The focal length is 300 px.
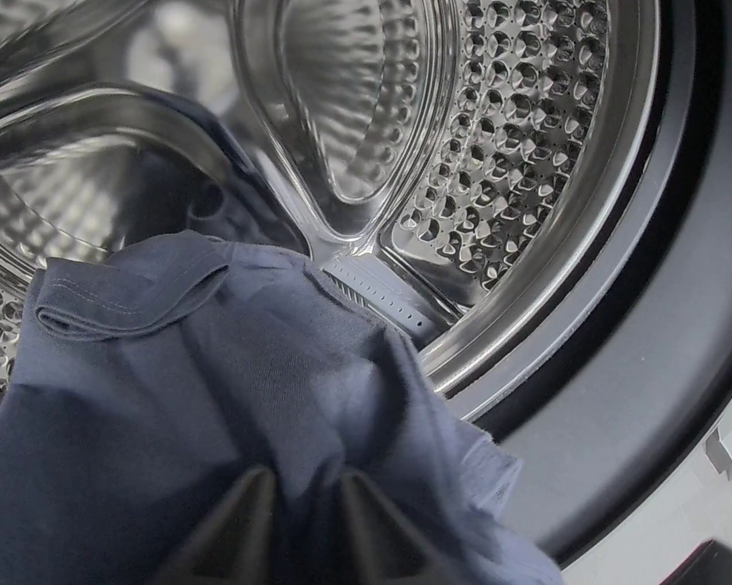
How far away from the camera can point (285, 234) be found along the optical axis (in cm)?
28.8

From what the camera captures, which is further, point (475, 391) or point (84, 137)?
point (84, 137)

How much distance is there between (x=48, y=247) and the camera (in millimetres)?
164

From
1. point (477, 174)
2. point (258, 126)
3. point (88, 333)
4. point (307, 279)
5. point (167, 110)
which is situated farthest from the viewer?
point (477, 174)

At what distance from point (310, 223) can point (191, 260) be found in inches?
7.04

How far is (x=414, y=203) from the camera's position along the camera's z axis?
1.078 ft

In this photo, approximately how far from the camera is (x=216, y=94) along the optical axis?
180mm

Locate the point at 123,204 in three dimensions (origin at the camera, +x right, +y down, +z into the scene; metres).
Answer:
(-0.212, -0.085, 0.206)

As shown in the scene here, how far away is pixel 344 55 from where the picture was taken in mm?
224

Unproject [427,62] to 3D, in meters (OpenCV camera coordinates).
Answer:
(0.074, -0.236, 0.270)

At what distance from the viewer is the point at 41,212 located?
6.11 inches

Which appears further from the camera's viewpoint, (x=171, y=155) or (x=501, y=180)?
(x=501, y=180)

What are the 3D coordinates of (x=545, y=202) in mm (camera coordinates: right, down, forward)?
(145, -72, 223)

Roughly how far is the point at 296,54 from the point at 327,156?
96 millimetres

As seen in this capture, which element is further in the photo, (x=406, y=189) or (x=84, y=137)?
(x=406, y=189)

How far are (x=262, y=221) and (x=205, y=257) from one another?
15.8 centimetres

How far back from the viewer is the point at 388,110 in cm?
29.4

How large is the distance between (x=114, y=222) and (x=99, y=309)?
0.17 m

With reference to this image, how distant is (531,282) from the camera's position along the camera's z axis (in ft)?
0.41

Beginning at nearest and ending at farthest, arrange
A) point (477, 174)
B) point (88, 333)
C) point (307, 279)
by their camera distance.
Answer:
point (88, 333) → point (307, 279) → point (477, 174)

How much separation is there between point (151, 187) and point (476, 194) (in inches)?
11.72

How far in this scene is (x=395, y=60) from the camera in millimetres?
266

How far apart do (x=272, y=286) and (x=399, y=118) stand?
0.27 meters
